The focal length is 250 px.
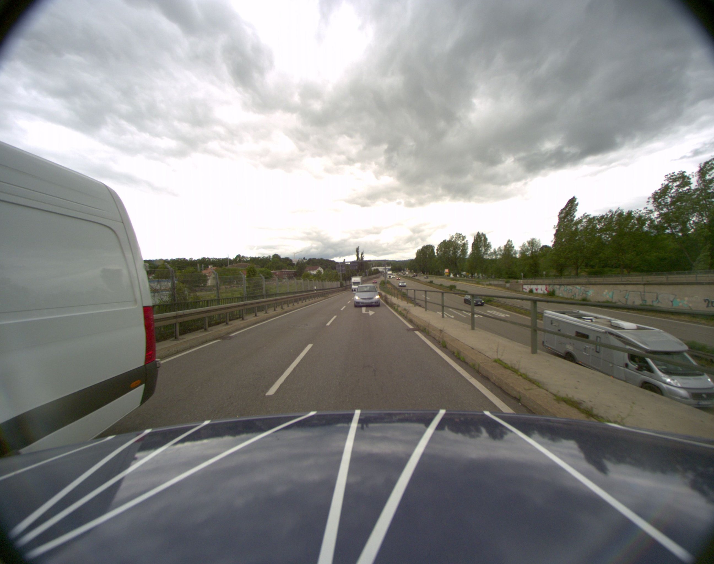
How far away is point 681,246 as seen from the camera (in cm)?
4064

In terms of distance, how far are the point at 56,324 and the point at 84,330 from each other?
210 mm

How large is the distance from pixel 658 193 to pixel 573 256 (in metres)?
14.1

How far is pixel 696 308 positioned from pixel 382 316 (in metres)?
36.3

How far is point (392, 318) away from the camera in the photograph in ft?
38.8

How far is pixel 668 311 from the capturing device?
28276 millimetres

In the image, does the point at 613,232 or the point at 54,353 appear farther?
the point at 613,232

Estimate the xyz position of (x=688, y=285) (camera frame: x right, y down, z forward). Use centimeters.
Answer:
(3486, 4, 2646)

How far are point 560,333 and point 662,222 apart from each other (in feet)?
136

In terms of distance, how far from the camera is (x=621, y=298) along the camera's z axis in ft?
110

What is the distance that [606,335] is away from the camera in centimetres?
1315

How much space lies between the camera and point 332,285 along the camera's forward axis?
44.8 m

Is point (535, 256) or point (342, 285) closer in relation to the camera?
point (342, 285)

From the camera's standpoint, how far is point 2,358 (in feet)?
4.98

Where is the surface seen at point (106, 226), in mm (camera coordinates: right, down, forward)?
(-2339, -537, 2328)

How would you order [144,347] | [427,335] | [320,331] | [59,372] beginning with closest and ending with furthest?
[59,372] < [144,347] < [427,335] < [320,331]

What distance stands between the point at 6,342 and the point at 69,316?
37cm

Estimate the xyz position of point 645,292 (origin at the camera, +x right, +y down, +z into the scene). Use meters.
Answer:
(35.15, 0.87, 30.72)

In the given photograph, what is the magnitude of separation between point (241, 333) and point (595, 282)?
189 ft

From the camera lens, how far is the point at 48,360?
175cm

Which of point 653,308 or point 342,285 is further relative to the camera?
point 342,285

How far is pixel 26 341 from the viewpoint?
1.65m

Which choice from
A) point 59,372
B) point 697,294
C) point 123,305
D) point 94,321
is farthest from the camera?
point 697,294
